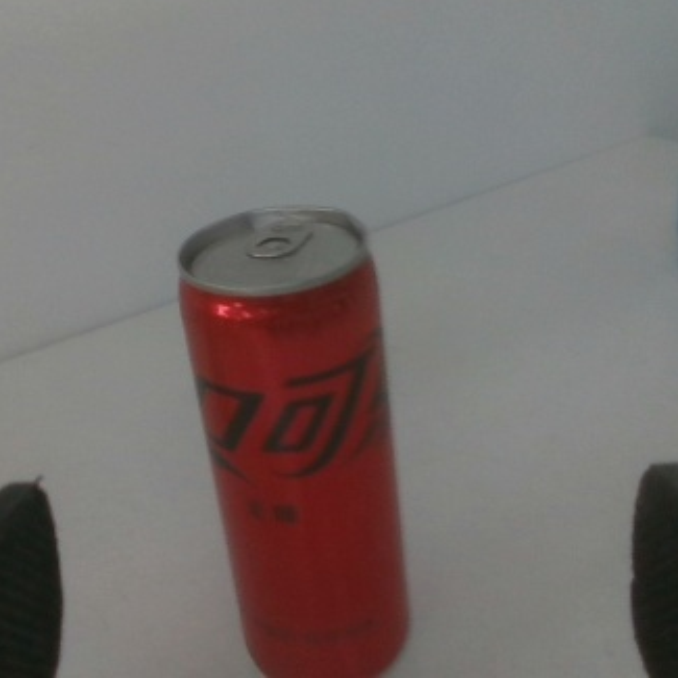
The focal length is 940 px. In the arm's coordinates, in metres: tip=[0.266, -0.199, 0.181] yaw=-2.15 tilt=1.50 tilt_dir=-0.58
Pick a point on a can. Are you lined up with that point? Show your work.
Can: at (288, 439)
Spot straight below the gripper: below the image
Gap right in the image ≈ -0.015 m
Gap up in the image ≈ 0.116 m
Image right, in the arm's axes = (cos(yaw), sin(yaw)) = (cos(-2.15), sin(-2.15)) = (-0.547, -0.837)
Image up, in the arm's axes = (-sin(yaw), cos(yaw)) = (0.837, -0.547)
Move = gap right × image right + gap up × image up = -0.015 × (-0.547, -0.837) + 0.116 × (0.837, -0.547) = (0.105, -0.051) m
Target = tip + move = (0.266, -0.199) + (0.105, -0.051) = (0.371, -0.250) m
Distance to move = √(0.105² + (-0.051)²) = 0.117 m
Lined up (within 0.02 m)? 0.117 ≥ 0.02, so no
